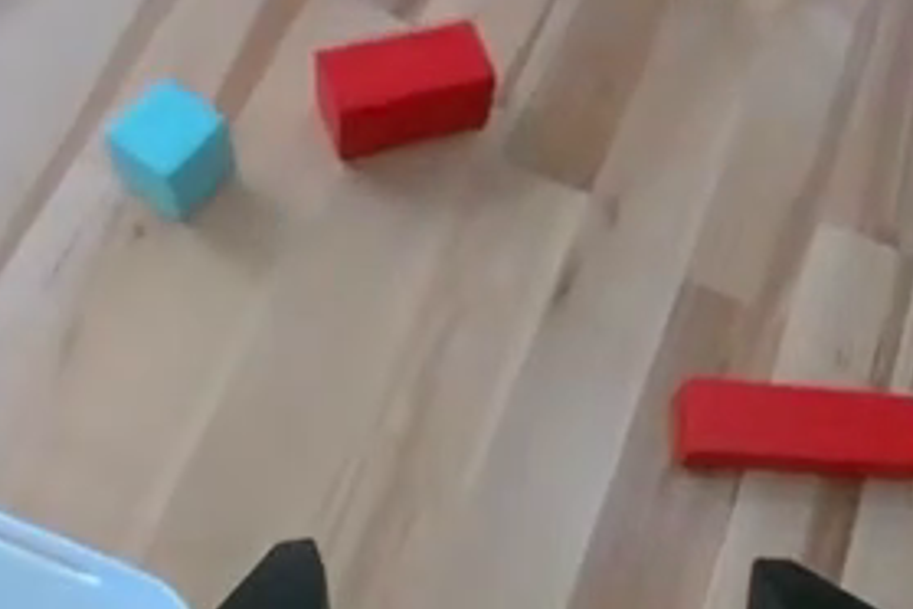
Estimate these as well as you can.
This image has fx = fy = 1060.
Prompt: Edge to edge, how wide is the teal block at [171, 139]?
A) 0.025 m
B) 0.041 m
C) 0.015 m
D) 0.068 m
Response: B

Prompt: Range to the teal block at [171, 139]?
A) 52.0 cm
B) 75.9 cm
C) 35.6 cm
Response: C

